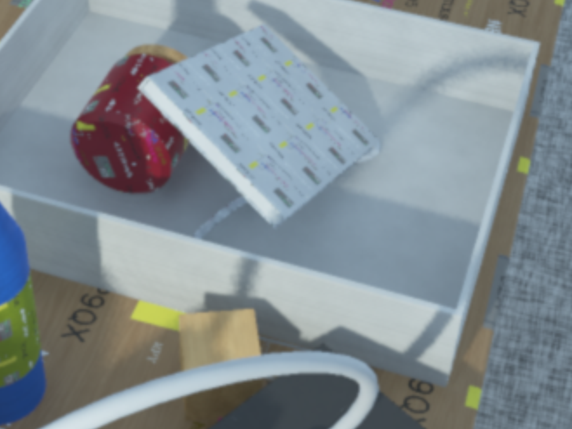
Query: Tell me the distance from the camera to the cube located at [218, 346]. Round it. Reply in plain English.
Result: The distance between the lens and the cube located at [218, 346] is 80 cm.
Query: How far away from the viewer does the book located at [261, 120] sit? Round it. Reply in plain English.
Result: In this image, the depth of the book located at [261, 120] is roughly 90 cm.
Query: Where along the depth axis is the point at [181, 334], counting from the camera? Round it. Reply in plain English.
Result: In camera coordinates, the point at [181, 334] has a depth of 81 cm.
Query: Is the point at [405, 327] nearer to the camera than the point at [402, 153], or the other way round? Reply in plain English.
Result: Weighing the point at [402, 153] against the point at [405, 327] for camera distance, the nearer is the point at [405, 327].
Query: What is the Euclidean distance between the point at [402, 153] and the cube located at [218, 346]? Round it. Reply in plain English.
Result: Taking depth into account, the point at [402, 153] and the cube located at [218, 346] are 28 cm apart.
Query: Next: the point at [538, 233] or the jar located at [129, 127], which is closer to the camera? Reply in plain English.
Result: Depth-wise, of the point at [538, 233] and the jar located at [129, 127], the nearer is the jar located at [129, 127].
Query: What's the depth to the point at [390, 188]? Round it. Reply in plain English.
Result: The depth of the point at [390, 188] is 98 cm.
